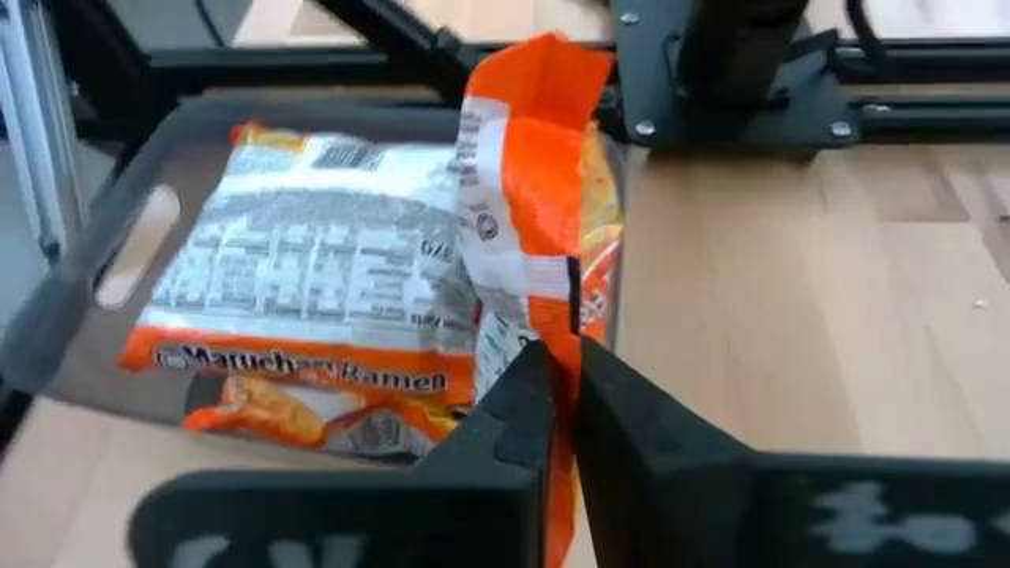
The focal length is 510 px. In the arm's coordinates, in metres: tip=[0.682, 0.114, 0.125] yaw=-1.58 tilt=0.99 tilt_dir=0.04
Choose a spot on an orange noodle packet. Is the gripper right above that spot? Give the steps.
Orange noodle packet: at (529, 188)
Spot straight below the gripper: (552, 372)
Error right in the image ≈ -0.003 m
Error up in the image ≈ 0.024 m
Image right, in the arm's axes = (cos(yaw), sin(yaw)) = (cos(-1.58), sin(-1.58)) = (-0.009, -1.000)
Image up, in the arm's axes = (-sin(yaw), cos(yaw)) = (1.000, -0.009)
Move = error right × image right + error up × image up = -0.003 × (-0.009, -1.000) + 0.024 × (1.000, -0.009) = (0.024, 0.003) m
Target = tip + move = (0.682, 0.114) + (0.024, 0.003) = (0.706, 0.117) m
Distance to move = √(0.024² + 0.003²) = 0.024 m
Lined up (within 0.02 m)? 0.024 ≥ 0.02, so no
